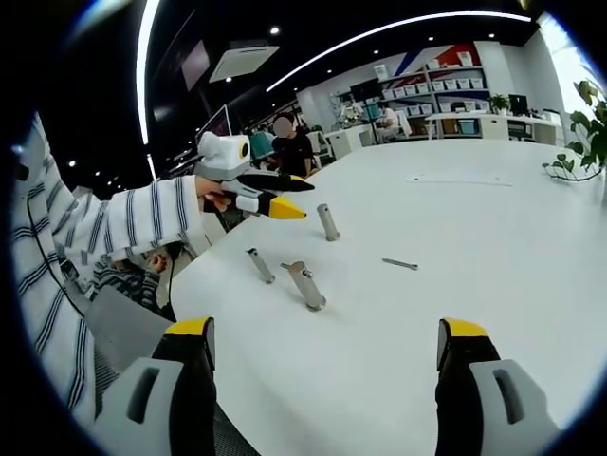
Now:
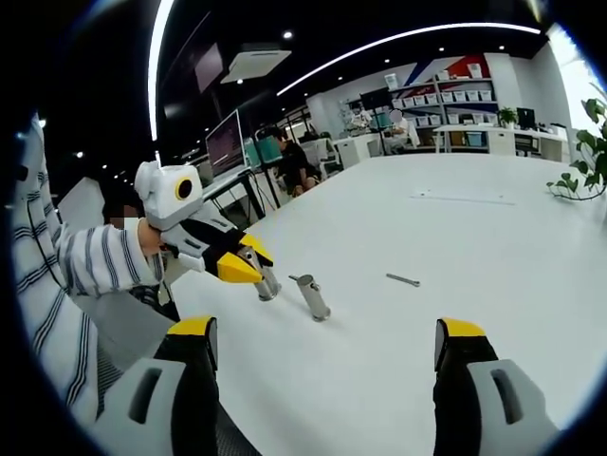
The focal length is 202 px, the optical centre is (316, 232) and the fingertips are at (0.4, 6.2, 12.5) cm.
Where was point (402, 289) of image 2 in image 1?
[400, 274]
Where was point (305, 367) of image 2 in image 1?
[302, 358]
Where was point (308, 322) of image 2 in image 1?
[303, 312]
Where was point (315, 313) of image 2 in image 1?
[309, 302]
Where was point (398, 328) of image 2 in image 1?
[397, 315]
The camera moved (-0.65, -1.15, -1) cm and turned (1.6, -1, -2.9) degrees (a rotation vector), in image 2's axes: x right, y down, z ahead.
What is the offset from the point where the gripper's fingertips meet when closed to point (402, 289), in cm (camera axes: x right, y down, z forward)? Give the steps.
In image 1: (400, 274)
Lens distortion: small
Corrected for the turn = (400, 274) rotated by (-1.6, 1, 2.9) degrees = (402, 285)
Parallax in y = 285 - 289 = -4 px, too small to triangulate
Depth by eye ≈ 24.0 cm
Right of the camera ≈ 11.3 cm
Down from the camera ≈ 7.5 cm
Offset = (right, down, depth) - fingertips = (11.3, 7.5, 24.0) - (0.4, 6.2, 12.5) = (10.9, 1.3, 11.5) cm
Between the fingers? no
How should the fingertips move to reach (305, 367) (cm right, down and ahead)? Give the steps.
In image 1: (302, 358)
Lens distortion: too large to triangulate
Depth by eye ≈ 18.4 cm
Right of the camera ≈ -1.2 cm
Down from the camera ≈ 14.6 cm
Offset = (right, down, depth) - fingertips = (-1.2, 14.6, 18.4) - (0.4, 6.2, 12.5) = (-1.6, 8.4, 5.9) cm
Between the fingers? no
